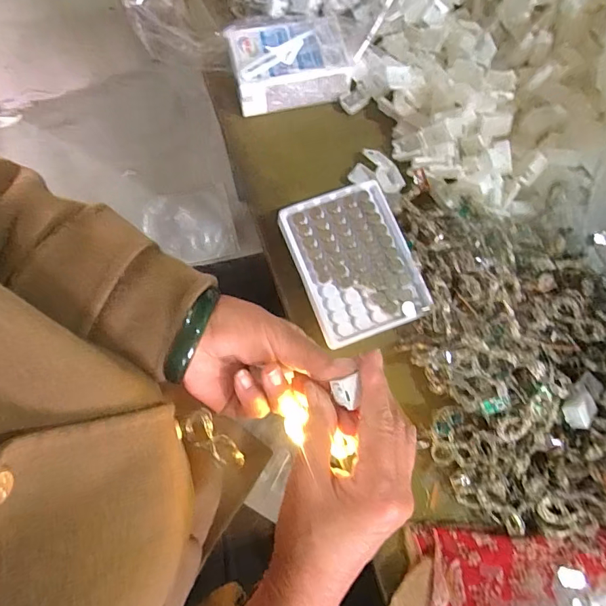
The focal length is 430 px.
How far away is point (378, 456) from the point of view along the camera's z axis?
239mm

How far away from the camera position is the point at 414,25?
16.36 inches

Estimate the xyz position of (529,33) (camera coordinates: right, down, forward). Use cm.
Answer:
(20.9, -24.8, 39.5)

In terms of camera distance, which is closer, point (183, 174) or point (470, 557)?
point (470, 557)

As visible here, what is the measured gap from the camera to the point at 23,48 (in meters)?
1.019

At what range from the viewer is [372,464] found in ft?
0.781

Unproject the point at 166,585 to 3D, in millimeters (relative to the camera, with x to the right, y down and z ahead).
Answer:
(-71, 147, 224)

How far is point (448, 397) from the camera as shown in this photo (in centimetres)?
36.3

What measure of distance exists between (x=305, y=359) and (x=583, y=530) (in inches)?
9.94

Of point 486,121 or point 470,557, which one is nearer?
point 470,557

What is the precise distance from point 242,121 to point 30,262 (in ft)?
0.819

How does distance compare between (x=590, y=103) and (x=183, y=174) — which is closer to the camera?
(x=590, y=103)

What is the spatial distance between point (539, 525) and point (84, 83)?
4.448ft

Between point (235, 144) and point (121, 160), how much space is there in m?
0.862

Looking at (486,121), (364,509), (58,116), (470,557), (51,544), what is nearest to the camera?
(51,544)

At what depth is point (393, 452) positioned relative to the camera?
247 mm

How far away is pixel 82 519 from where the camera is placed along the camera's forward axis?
20.1cm

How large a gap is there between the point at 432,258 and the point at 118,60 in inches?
44.71

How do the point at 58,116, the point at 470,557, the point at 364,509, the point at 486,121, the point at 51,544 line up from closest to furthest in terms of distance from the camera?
1. the point at 51,544
2. the point at 364,509
3. the point at 470,557
4. the point at 486,121
5. the point at 58,116

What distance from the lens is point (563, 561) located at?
32.1 centimetres

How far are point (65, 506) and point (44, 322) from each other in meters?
0.087

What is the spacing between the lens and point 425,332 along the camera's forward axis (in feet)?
1.214

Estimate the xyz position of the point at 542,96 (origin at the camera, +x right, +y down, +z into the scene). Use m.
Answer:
(0.217, -0.188, 0.389)
